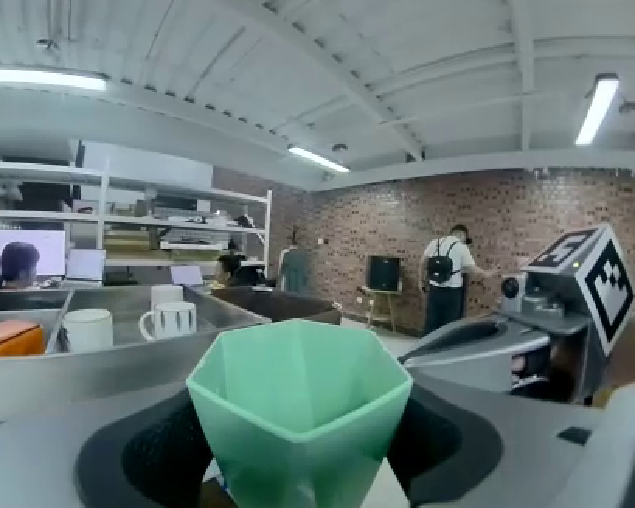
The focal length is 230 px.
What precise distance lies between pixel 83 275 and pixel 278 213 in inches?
180.66

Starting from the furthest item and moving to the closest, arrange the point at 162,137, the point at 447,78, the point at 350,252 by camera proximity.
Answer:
the point at 350,252
the point at 162,137
the point at 447,78

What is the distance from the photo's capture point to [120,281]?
74.75 inches

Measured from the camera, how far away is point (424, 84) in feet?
6.473

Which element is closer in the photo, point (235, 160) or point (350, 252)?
point (235, 160)

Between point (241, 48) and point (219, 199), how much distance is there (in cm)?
182.4

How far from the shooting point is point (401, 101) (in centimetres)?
231.7

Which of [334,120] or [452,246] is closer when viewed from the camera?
[452,246]

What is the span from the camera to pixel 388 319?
356.0 centimetres

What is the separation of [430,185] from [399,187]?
1.657ft

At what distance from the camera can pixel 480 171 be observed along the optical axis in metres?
2.879

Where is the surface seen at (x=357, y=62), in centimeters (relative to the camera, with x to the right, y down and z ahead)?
(39.4, -170.3, 178.0)

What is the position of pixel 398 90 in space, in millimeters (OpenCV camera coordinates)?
(864, -1687, 2138)

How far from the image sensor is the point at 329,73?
1.709 meters

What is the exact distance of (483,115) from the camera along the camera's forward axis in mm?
2299

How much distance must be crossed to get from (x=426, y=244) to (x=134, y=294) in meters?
3.565

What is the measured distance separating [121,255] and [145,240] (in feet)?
0.906

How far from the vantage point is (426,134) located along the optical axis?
2984 millimetres

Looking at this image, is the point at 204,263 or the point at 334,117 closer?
the point at 204,263

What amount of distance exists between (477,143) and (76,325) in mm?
4128

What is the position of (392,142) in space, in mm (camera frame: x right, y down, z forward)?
(1132, -1669, 3307)

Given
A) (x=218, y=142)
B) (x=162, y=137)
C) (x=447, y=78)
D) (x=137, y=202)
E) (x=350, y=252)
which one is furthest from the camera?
(x=350, y=252)

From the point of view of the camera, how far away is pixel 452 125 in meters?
2.648
